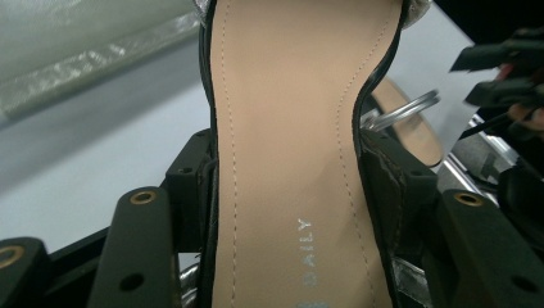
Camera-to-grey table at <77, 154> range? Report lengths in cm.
I'd estimate 20.3 cm.

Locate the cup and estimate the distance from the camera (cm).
I can't see the cup here.

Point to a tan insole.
<289, 128>

